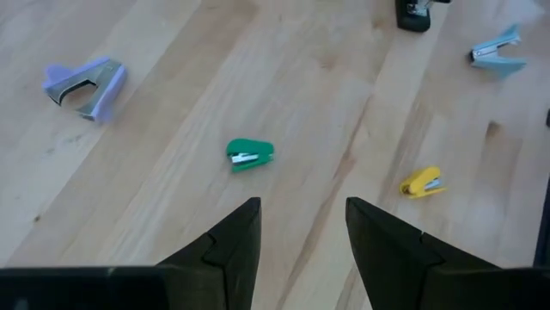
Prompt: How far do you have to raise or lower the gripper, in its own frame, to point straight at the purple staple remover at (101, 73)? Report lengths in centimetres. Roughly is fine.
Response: 4 centimetres up

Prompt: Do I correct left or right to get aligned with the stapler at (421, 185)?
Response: right

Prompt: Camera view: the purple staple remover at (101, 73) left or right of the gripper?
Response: left

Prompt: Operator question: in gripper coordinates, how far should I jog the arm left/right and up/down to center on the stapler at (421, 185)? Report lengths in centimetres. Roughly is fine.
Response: 12 centimetres right, 6 centimetres down

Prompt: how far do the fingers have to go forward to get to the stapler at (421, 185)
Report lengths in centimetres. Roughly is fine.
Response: roughly 14 centimetres

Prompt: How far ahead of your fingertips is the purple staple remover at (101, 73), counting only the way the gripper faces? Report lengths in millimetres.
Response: roughly 129 millimetres

